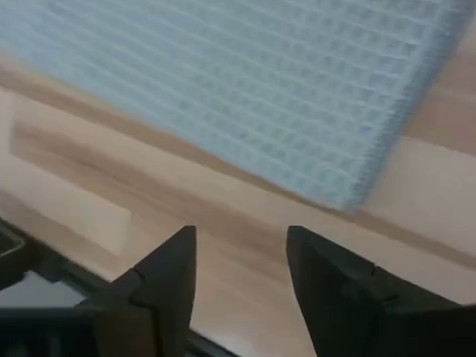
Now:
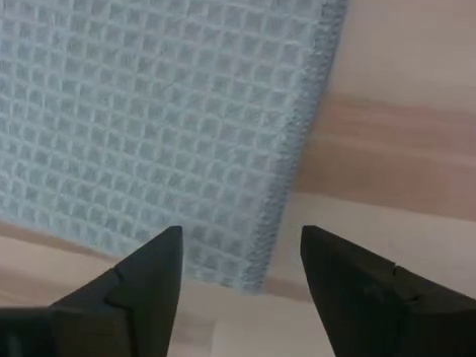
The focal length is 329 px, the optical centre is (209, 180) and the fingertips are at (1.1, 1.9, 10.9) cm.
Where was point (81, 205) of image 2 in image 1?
[222, 119]
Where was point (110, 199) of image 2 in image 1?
[247, 120]
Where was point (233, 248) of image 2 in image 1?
[343, 167]
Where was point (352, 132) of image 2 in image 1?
[470, 88]
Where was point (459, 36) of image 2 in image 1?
out of view
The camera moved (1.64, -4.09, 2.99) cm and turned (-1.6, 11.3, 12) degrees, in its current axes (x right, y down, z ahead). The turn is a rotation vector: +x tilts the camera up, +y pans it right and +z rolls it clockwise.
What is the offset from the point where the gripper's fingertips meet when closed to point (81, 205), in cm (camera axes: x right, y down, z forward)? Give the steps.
Match in image 1: (222, 119)
Lens distortion: small
Corrected for the turn = (222, 119) rotated by (1.6, -11.3, -12) degrees = (143, 114)
Shift in y = 114 − 205 = -91 px
Pixels from centre = 114 − 180 = -66 px
Depth = (focal length × move down − pixels from centre × move ahead) ÷ shift = (329 × (-4.09) − (-66) × 2.99) ÷ (-91) = (-1345.61 − (-197.34)) ÷ (-91) = -1148.27 ÷ (-91) = 12.6 cm
Right of the camera = (x − centre x) × depth ÷ focal length = (81 − 209) × 12.6 ÷ 329 = -4.9 cm
Down from the camera = (y − centre y) × depth ÷ focal length = (205 − 180) × 12.6 ÷ 329 = 1.0 cm
From the fingertips = (right, down, depth) − fingertips = (-4.9, 1.0, 12.6) − (1.1, 1.9, 10.9) = (-6.0, -0.9, 1.7) cm
If I closed now, would that point be between the fingertips? no
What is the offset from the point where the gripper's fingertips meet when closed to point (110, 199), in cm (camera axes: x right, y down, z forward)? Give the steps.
Match in image 1: (247, 120)
Lens distortion: small
Corrected for the turn = (247, 120) rotated by (1.6, -11.3, -12) degrees = (168, 111)
Shift in y = 111 − 199 = -88 px
Pixels from centre = 111 − 180 = -69 px
Depth = (focal length × move down − pixels from centre × move ahead) ÷ shift = (329 × (-4.09) − (-69) × 2.99) ÷ (-88) = (-1345.61 − (-206.31)) ÷ (-88) = -1139.3 ÷ (-88) = 12.9 cm
Right of the camera = (x − centre x) × depth ÷ focal length = (110 − 209) × 12.9 ÷ 329 = -3.9 cm
Down from the camera = (y − centre y) × depth ÷ focal length = (199 − 180) × 12.9 ÷ 329 = 0.7 cm
From the fingertips = (right, down, depth) − fingertips = (-3.9, 0.7, 12.9) − (1.1, 1.9, 10.9) = (-5.0, -1.2, 2.0) cm
If I closed now, would that point be between the fingertips? no
